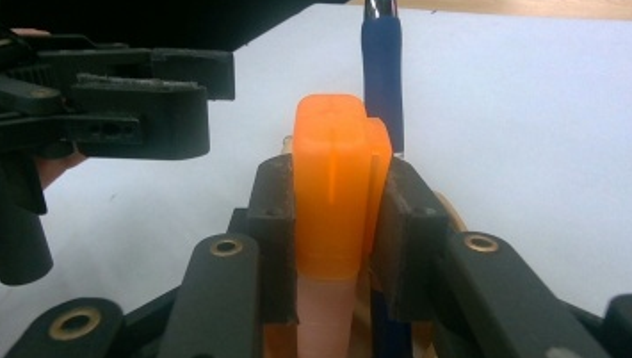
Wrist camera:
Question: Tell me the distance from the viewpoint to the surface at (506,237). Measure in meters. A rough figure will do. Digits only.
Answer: 0.19

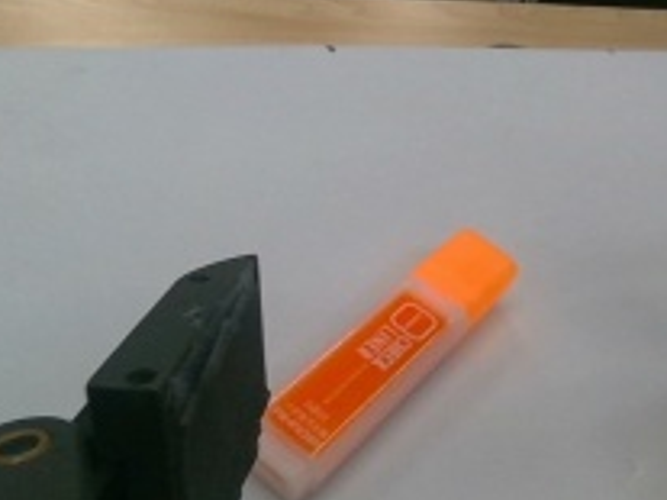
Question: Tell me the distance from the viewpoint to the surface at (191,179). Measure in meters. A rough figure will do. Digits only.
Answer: 0.27

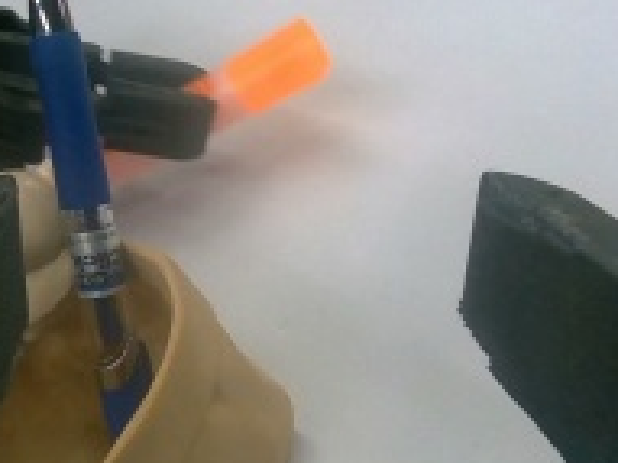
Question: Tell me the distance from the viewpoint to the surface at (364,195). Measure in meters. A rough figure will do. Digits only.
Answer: 0.26

